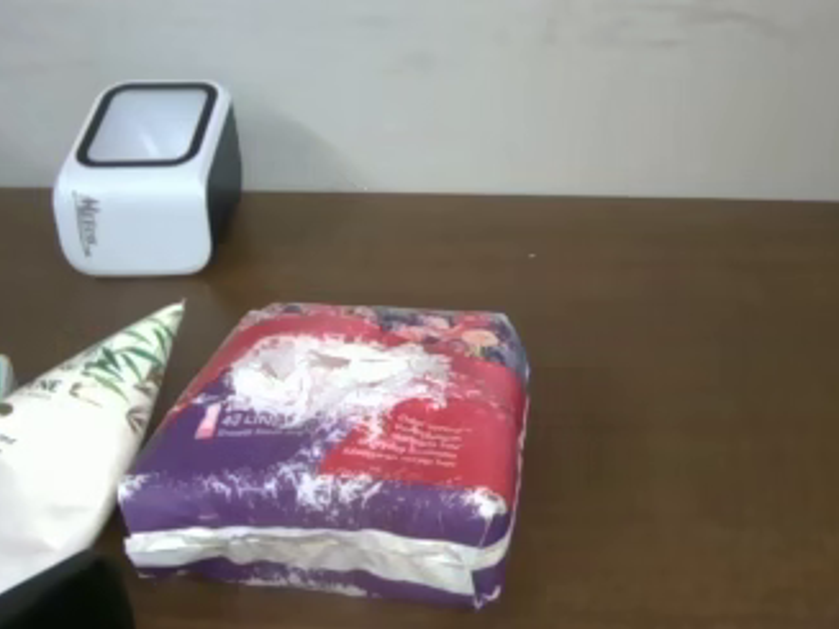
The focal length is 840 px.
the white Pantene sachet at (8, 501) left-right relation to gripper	Left.
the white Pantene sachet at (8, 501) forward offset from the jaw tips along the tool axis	16.1 centimeters.
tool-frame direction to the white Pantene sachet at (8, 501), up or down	Down.
